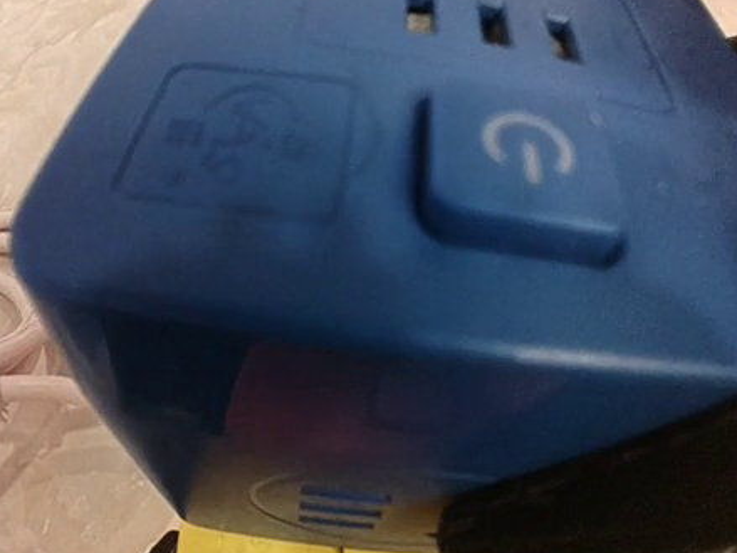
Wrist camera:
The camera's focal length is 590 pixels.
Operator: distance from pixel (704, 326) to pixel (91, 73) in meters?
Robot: 0.26 m
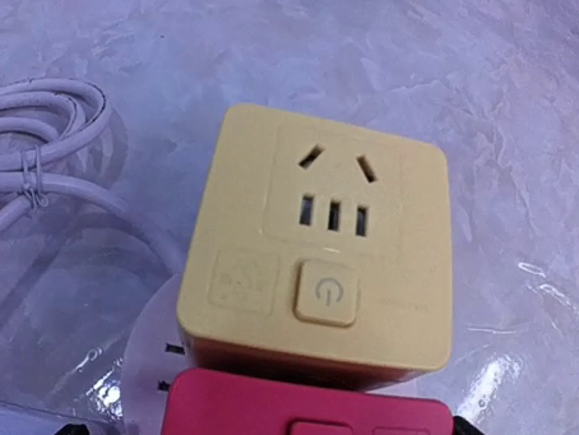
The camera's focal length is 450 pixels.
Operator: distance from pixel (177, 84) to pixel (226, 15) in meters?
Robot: 0.06 m
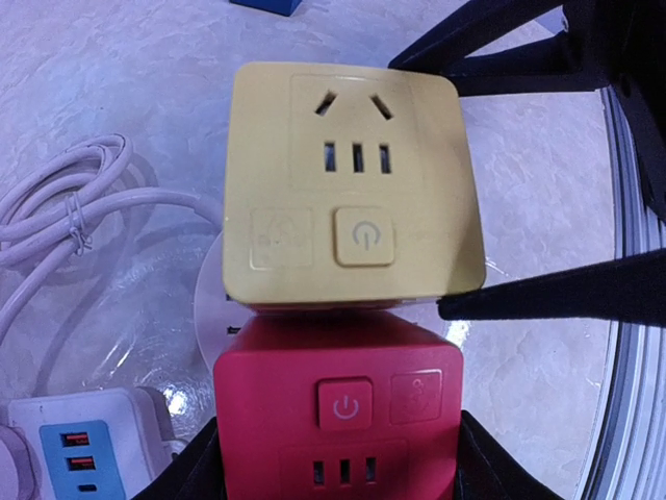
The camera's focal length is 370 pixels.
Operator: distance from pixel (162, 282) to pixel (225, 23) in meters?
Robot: 0.21 m
